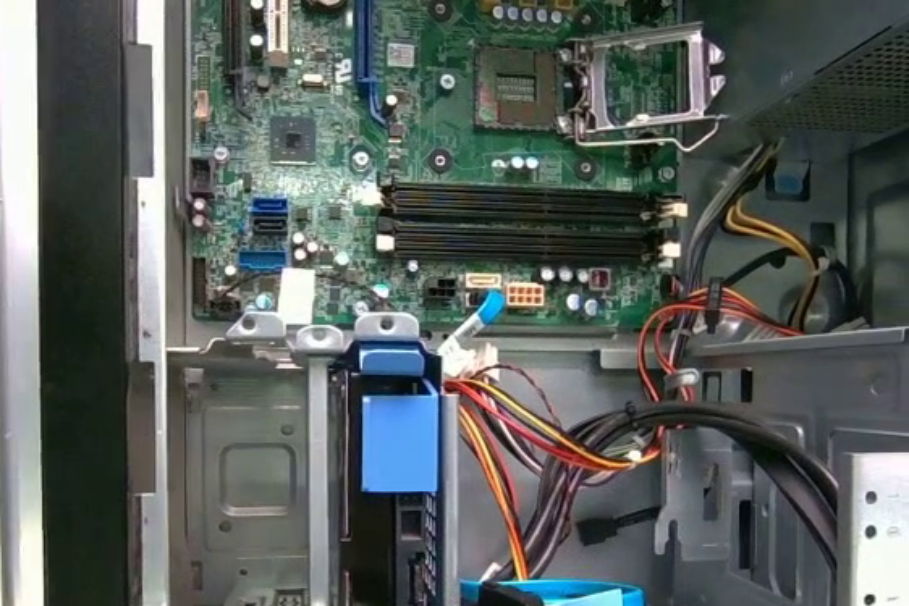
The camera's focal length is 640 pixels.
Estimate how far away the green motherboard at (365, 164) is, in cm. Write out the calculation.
Real size ≈ 24.6 cm
Edge pixels: (190, 164), (676, 164)
Apparent size = 676 - 190 = 486 px
Distance = focal length × real size / apparent size = 640 × 24.6 / 486 = 32.4 cm
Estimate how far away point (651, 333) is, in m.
0.335
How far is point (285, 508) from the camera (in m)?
0.326
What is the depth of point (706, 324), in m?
0.325
